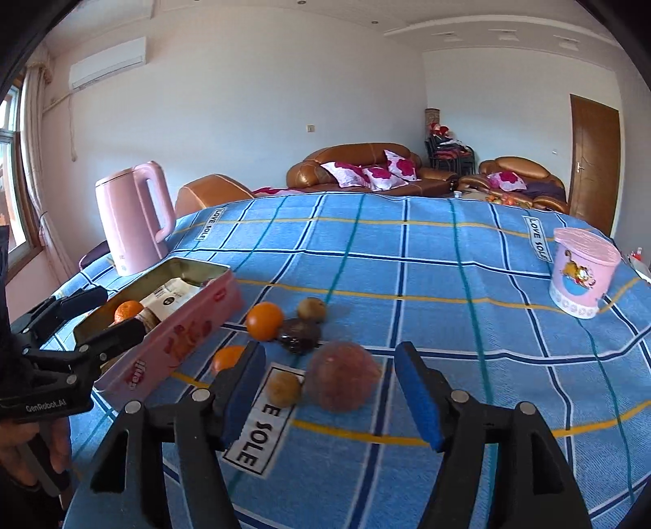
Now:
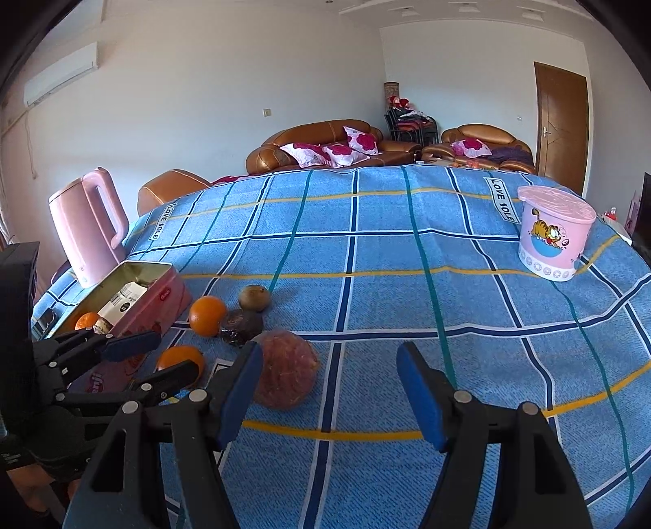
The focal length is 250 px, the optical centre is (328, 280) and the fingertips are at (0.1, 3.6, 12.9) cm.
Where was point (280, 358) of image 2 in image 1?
[351, 365]
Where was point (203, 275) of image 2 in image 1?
[255, 282]
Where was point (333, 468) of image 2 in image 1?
[382, 468]
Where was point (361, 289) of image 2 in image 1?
[411, 311]
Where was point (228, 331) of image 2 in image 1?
[289, 338]
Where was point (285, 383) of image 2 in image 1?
[352, 389]
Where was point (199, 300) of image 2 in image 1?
[258, 305]
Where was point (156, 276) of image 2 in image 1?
[210, 276]
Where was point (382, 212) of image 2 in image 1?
[430, 242]
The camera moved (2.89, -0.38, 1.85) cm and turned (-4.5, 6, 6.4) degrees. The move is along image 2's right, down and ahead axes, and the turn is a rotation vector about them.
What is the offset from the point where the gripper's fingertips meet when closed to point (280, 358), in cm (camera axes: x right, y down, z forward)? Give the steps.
Same point in image 1: (351, 365)
Lens distortion: small
Without the rotation = (351, 365) rotated by (4.5, -6, -6.4) degrees = (333, 342)
Shift in x = 333 − 280 = 53 px
Pixels from centre = 333 − 328 = 5 px
Depth = (focal length × move right − pixels from centre × move ahead) ÷ shift = (250 × 2.89 − 5 × 1.85) ÷ 53 = (722.5 − 9.25) ÷ 53 = 713.25 ÷ 53 = 13.5 cm
Right of the camera ≈ -2.7 cm
Down from the camera ≈ 4.5 cm
Offset = (right, down, depth) − fingertips = (-2.7, 4.5, 13.5) − (0.1, 3.6, 12.9) = (-2.8, 0.9, 0.6) cm
Is that point where the fingertips would close? maybe
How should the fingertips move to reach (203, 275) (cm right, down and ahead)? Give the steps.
Same point in image 1: (255, 282)
Lens distortion: too large to triangulate
Depth by eye ≈ 28.5 cm
Right of the camera ≈ -15.7 cm
Down from the camera ≈ -0.6 cm
Offset = (right, down, depth) − fingertips = (-15.7, -0.6, 28.5) − (0.1, 3.6, 12.9) = (-15.8, -4.2, 15.6) cm
Is that point where the fingertips would close? no
